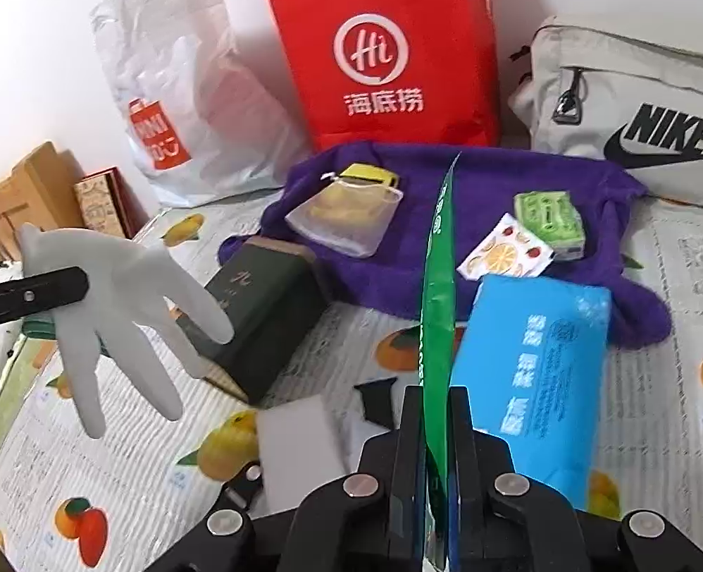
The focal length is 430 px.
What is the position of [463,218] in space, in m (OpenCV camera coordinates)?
(0.109, -0.067, 0.413)

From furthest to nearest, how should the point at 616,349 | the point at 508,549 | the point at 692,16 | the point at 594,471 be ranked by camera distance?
the point at 692,16 > the point at 616,349 > the point at 594,471 > the point at 508,549

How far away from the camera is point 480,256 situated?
0.354 meters

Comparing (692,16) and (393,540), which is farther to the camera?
(692,16)

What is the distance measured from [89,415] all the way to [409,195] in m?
0.377

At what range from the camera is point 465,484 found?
7.6 cm

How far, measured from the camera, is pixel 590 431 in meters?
0.184

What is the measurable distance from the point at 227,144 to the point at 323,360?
0.307 metres

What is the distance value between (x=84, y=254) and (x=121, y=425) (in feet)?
0.667

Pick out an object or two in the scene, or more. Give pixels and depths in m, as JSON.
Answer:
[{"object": "green packet", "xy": [435, 303], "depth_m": 0.115}]

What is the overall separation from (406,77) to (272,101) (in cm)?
18.7

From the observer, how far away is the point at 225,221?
0.543 metres

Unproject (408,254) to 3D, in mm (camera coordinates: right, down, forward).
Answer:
(52, -29, 394)

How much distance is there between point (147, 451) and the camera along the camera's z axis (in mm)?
320

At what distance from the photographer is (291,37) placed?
1.464 ft

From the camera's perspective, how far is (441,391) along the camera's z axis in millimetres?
105

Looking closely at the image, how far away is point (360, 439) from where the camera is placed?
0.929 ft

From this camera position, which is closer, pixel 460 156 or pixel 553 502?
pixel 553 502
